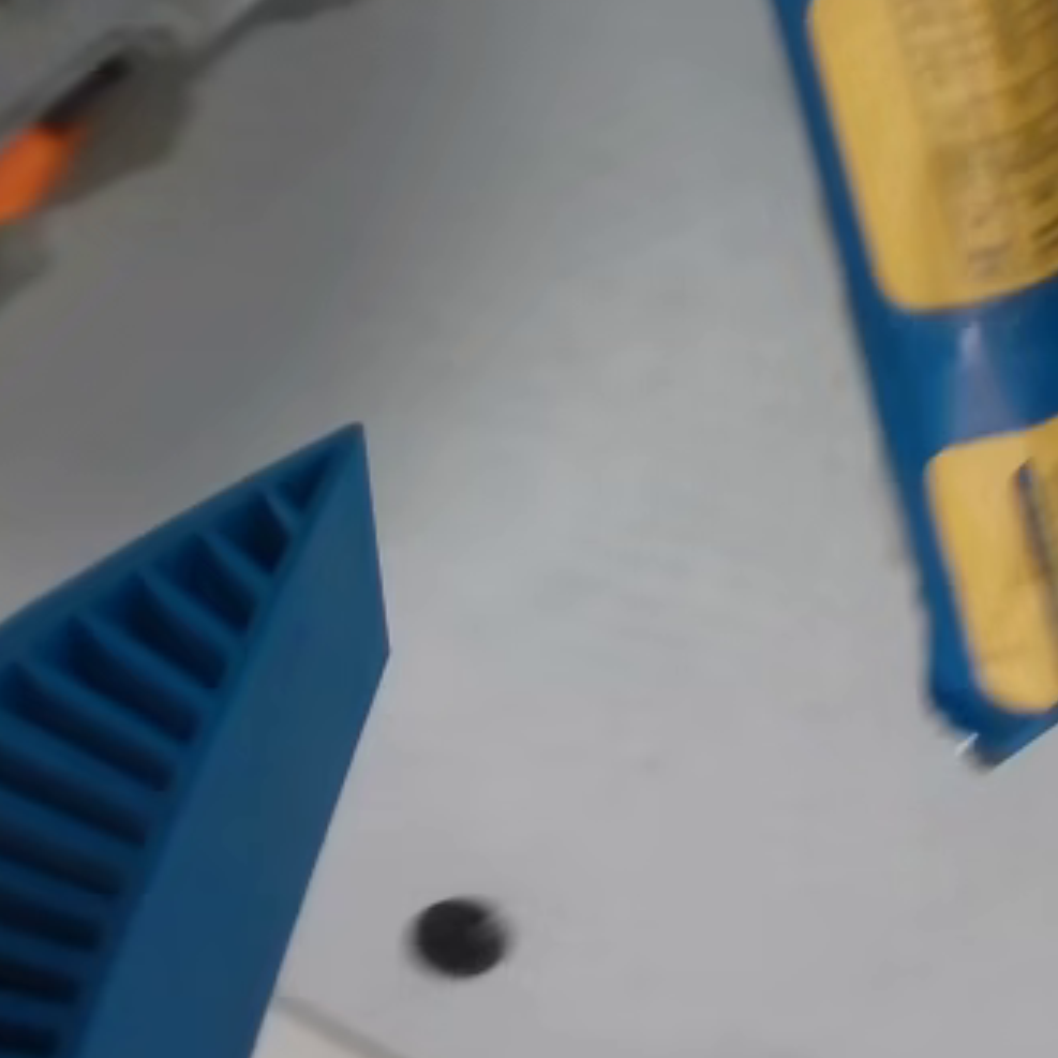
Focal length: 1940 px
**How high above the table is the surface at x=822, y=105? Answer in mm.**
21

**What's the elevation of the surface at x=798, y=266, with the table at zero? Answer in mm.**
0

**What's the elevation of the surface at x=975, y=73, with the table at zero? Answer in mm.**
29

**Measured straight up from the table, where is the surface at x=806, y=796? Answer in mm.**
0

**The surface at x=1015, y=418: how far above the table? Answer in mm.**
28

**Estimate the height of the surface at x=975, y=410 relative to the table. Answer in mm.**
27

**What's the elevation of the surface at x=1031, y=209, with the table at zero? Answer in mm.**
28

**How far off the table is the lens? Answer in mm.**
285

